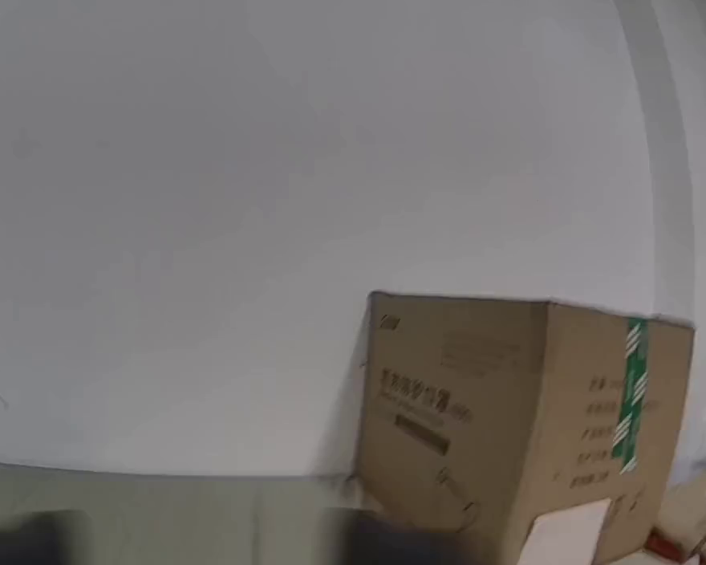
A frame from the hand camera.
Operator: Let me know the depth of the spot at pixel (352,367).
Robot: It's about 1177 millimetres away.
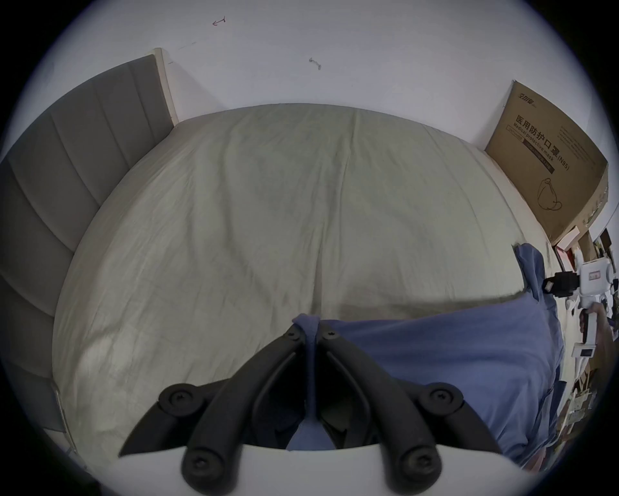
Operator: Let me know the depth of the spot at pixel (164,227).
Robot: It's about 210 millimetres away.
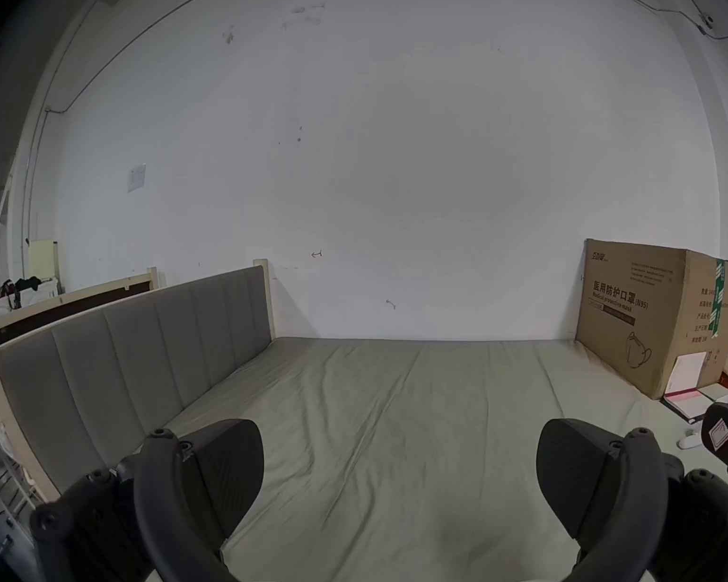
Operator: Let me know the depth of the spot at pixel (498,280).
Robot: It's about 1061 millimetres away.
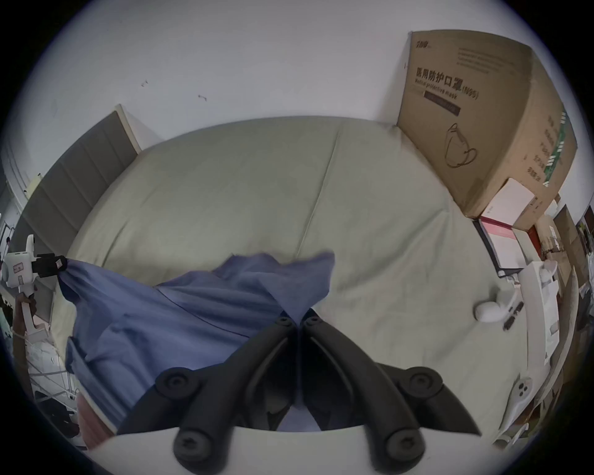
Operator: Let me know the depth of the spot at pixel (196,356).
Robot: It's about 186 millimetres away.
